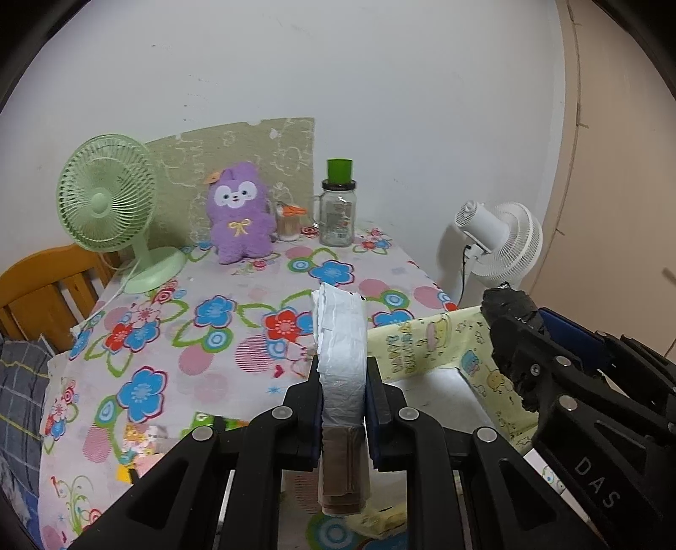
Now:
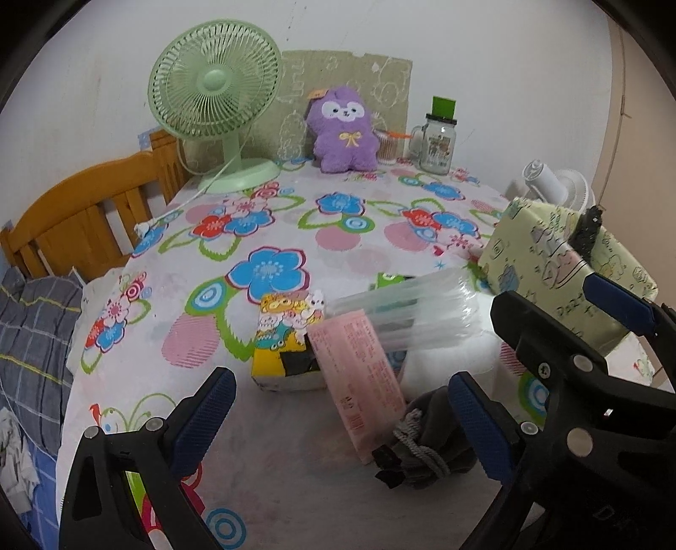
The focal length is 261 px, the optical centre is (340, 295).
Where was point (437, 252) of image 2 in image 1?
[278, 373]
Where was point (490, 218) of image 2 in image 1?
[374, 306]
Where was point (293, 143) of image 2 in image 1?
[202, 226]
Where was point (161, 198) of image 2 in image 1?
[99, 281]
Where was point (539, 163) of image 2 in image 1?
[472, 205]
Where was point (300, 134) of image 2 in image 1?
[207, 217]
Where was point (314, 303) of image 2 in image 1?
[150, 436]
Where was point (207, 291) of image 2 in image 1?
[106, 407]
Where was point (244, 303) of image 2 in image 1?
[125, 421]
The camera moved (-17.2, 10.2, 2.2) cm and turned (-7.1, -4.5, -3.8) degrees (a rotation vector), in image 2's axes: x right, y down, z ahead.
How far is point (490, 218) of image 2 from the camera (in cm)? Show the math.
In image 1: (374, 306)
Lens distortion: too large to triangulate
Depth by eye ≈ 37.7 cm
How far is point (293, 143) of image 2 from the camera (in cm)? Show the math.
In image 1: (202, 226)
Lens distortion: too large to triangulate
Depth by eye ≈ 54.3 cm
